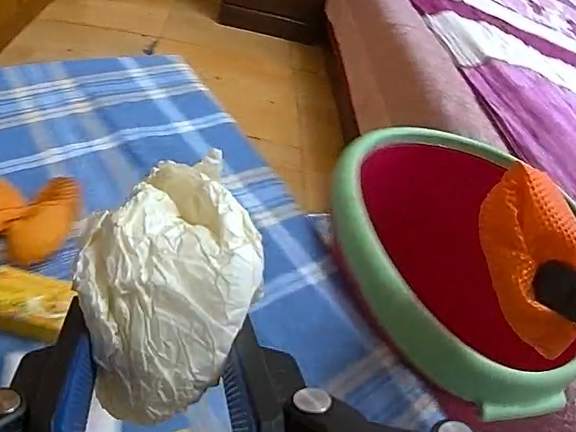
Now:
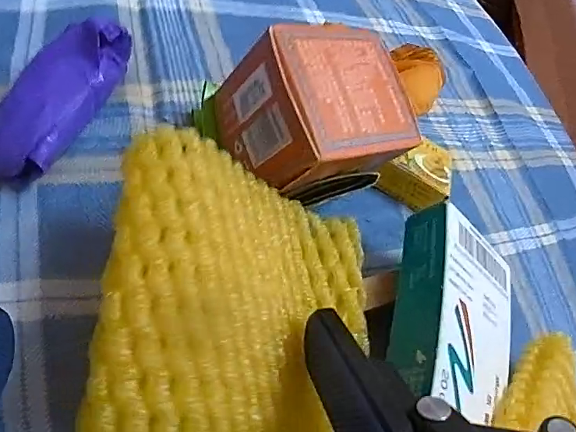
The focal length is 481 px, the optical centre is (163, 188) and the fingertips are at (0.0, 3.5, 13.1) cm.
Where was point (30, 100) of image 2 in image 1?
out of view
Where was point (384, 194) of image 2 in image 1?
[14, 337]
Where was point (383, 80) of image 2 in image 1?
out of view
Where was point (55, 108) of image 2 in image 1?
out of view
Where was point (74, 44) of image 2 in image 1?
out of view
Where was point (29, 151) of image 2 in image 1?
out of view
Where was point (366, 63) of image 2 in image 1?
out of view
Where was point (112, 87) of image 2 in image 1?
out of view
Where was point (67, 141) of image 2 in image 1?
out of view
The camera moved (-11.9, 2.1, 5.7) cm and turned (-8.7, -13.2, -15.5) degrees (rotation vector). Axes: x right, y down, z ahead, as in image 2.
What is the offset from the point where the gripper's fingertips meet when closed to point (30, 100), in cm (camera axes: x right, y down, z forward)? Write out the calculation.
In image 1: out of view, so can't triangulate
Depth ≈ 15.4 cm
Right of the camera ≈ -4.4 cm
Down from the camera ≈ -2.9 cm
Offset = (right, down, depth) - fingertips = (-4.4, -2.9, 15.4) - (0.0, 3.5, 13.1) = (-4.4, -6.4, 2.3) cm
Between the fingers? no
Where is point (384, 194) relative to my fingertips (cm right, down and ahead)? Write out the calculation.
In image 1: (14, 337)
Lens distortion: too large to triangulate
Depth ≈ 18.0 cm
Right of the camera ≈ 8.9 cm
Down from the camera ≈ 0.2 cm
Offset = (right, down, depth) - fingertips = (8.9, 0.2, 18.0) - (0.0, 3.5, 13.1) = (8.9, -3.3, 4.9) cm
Between the fingers? no
